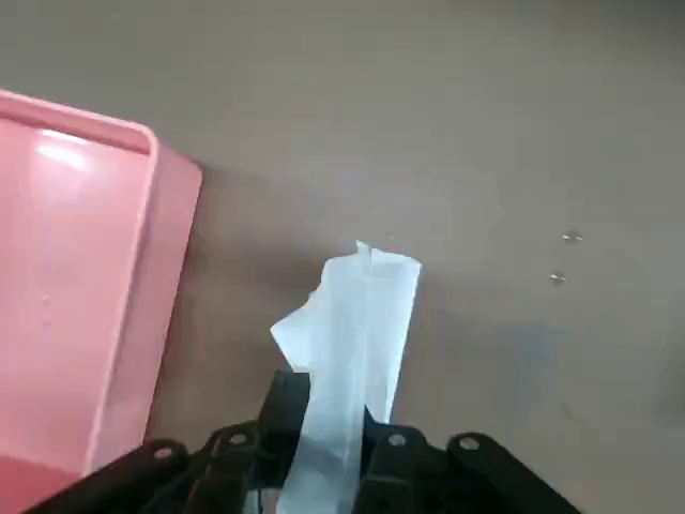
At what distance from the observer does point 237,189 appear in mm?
361

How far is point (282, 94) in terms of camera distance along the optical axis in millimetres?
355

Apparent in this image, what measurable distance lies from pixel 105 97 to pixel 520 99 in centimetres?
36.0

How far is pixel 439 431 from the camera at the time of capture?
0.368 meters

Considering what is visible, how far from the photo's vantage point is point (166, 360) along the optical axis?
0.373m

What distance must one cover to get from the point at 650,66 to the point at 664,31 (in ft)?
0.096

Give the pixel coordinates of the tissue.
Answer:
[353, 343]

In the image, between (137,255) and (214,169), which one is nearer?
(137,255)

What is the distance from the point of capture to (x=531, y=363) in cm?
36.2

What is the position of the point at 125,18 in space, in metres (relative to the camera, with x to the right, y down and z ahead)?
(-0.191, -0.210, 0.356)

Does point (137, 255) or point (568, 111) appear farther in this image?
point (568, 111)

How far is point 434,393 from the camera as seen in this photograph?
36.6 centimetres

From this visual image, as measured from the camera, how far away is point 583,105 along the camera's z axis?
347 mm

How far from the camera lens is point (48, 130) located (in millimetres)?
360

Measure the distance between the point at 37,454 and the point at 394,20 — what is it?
1.649 ft

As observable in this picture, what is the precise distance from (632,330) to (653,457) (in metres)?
0.116

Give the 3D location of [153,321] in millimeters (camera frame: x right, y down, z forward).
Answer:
(-152, 48, 326)
